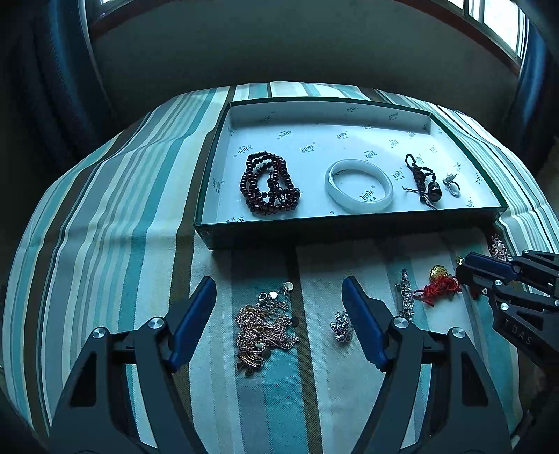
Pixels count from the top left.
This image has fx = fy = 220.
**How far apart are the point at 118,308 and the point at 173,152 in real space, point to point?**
My estimate is 20.3 cm.

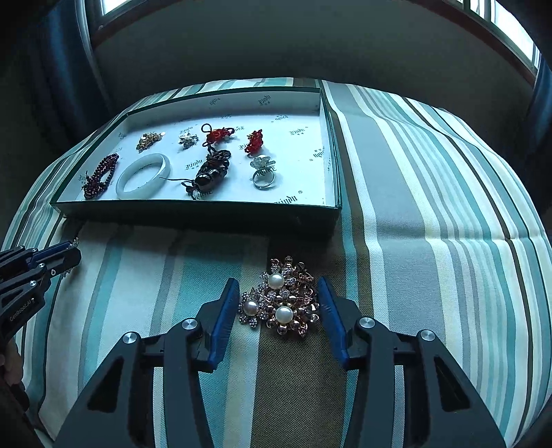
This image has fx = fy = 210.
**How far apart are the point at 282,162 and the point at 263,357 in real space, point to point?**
My estimate is 16.1 cm.

